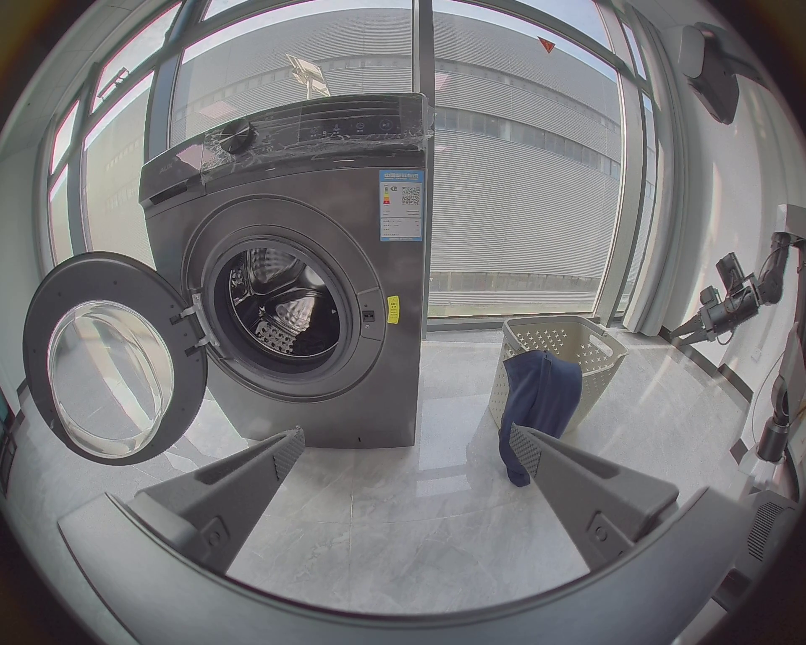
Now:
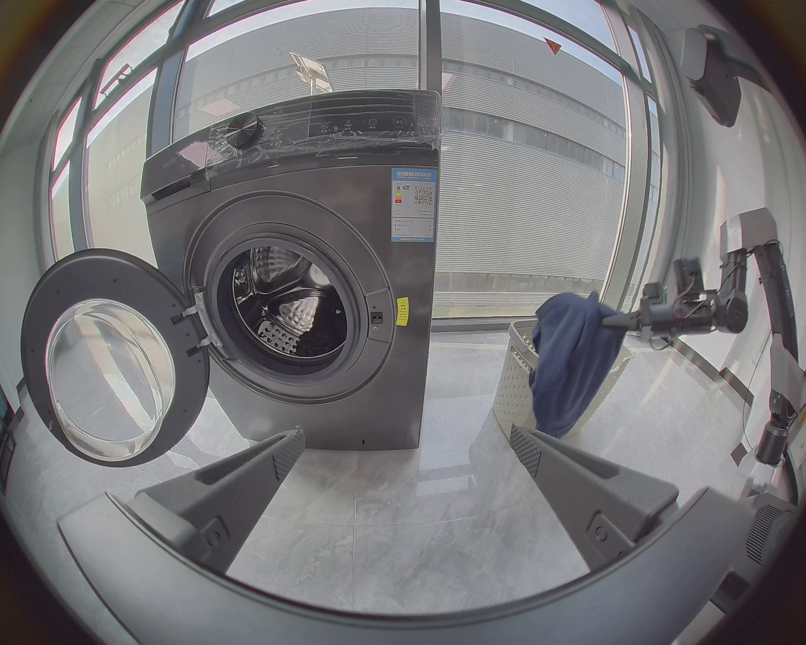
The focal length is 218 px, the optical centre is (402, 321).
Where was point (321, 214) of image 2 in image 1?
[312, 216]
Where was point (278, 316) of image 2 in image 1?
[275, 317]
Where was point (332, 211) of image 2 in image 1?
[323, 213]
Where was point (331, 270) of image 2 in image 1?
[323, 270]
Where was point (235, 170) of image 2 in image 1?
[230, 174]
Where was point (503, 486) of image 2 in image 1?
[498, 483]
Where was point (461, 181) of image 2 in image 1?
[460, 180]
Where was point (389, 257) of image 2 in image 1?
[380, 257]
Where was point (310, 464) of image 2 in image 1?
[307, 462]
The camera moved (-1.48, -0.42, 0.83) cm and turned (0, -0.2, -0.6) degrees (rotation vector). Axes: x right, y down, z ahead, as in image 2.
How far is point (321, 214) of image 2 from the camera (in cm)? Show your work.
In image 1: (312, 216)
Lens distortion: too large to triangulate
Estimated depth ≈ 30.1 cm
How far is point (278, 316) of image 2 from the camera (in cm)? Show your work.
In image 1: (275, 317)
Lens distortion: too large to triangulate
Estimated depth ≈ 52.6 cm
